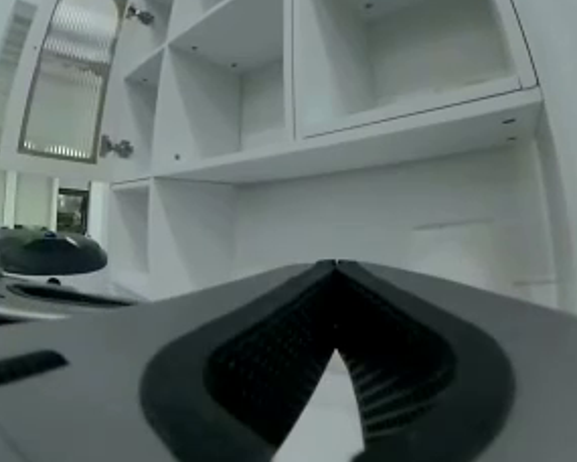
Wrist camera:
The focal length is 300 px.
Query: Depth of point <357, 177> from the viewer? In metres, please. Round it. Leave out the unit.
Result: 0.56
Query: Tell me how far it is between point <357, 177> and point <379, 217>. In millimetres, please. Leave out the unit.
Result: 87
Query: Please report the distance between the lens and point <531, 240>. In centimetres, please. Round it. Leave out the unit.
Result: 38
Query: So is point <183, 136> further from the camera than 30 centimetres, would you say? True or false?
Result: true
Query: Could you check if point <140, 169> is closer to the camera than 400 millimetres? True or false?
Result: false
